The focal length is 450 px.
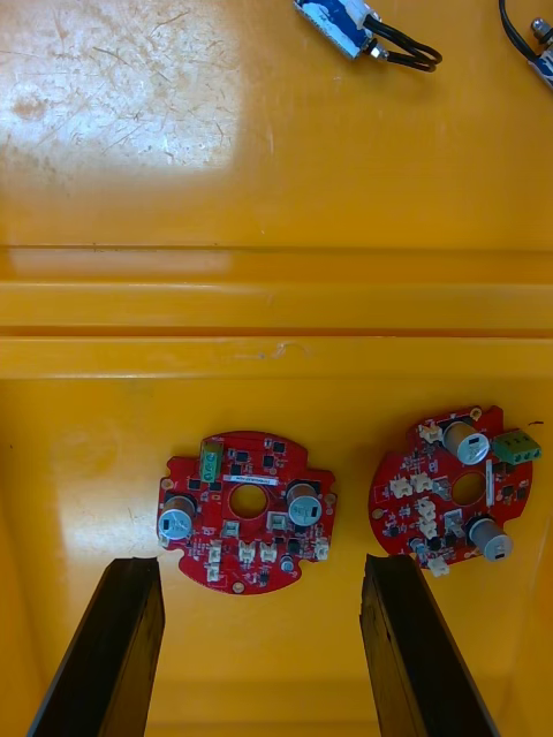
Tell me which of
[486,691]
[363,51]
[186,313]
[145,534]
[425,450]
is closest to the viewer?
[186,313]

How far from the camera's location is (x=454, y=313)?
0.481 feet

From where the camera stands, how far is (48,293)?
0.144 metres

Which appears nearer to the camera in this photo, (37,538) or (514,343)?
(514,343)

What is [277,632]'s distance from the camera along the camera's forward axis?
27.2 cm

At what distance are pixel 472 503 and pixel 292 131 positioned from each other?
8.02 inches

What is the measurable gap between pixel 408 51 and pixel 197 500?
0.710 feet

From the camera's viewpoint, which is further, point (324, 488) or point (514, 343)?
point (324, 488)

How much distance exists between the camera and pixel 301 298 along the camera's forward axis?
0.475ft

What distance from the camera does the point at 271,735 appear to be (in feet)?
0.983

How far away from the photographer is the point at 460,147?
0.622 feet

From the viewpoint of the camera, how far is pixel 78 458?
23.5cm

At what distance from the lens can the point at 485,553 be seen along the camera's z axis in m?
0.228

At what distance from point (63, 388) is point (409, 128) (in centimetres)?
19.7

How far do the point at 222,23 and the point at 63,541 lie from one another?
0.866 feet

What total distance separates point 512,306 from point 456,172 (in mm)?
79

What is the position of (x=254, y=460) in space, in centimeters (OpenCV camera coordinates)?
(-0.6, 5.2, 23.0)

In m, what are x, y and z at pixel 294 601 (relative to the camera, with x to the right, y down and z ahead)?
(0.017, 0.144, 0.264)

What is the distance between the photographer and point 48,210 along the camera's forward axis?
7.72 inches

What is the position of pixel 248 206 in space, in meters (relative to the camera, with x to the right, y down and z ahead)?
(-0.007, -0.065, 0.197)

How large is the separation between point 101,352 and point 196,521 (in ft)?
0.402

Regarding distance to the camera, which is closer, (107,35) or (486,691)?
(107,35)

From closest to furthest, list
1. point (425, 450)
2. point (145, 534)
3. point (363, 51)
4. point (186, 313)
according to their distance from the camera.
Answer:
point (186, 313) → point (363, 51) → point (425, 450) → point (145, 534)
